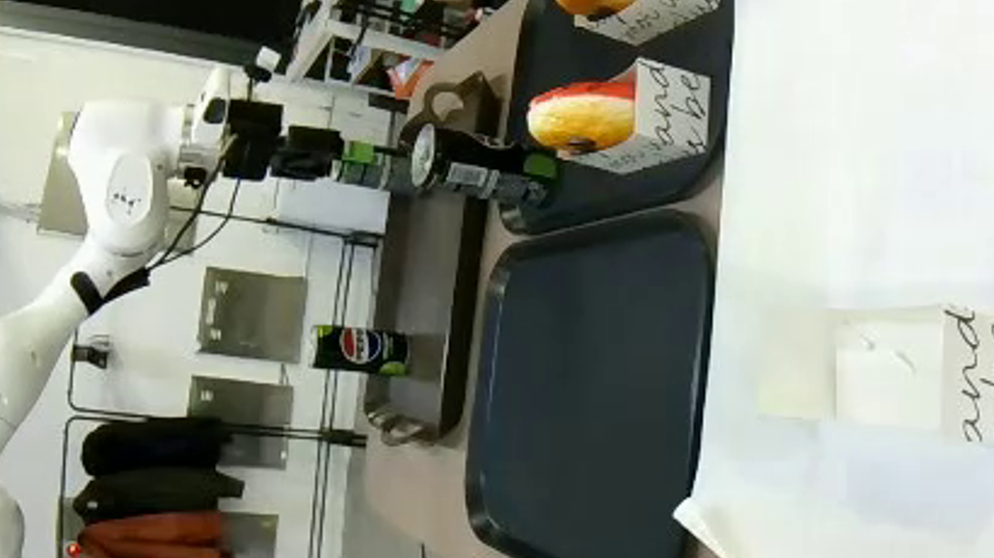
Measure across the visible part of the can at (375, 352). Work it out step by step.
Actual span ≈ 10.8 cm
Opposite edges: (316, 345), (408, 356)
Apparent span = √((408 − 316)² + (356 − 345)²) = 93 px
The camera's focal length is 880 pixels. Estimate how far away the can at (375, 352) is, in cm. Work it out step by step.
Distance from the camera = focal length × actual span ÷ apparent span = 880 × 10.8 ÷ 93 = 102.2 cm
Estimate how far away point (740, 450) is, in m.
0.440
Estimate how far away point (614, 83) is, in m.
0.533
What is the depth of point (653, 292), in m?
0.588
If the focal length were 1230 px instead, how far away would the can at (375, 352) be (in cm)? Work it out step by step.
Distance from the camera = focal length × actual span ÷ apparent span = 1230 × 10.8 ÷ 93 = 142.8 cm
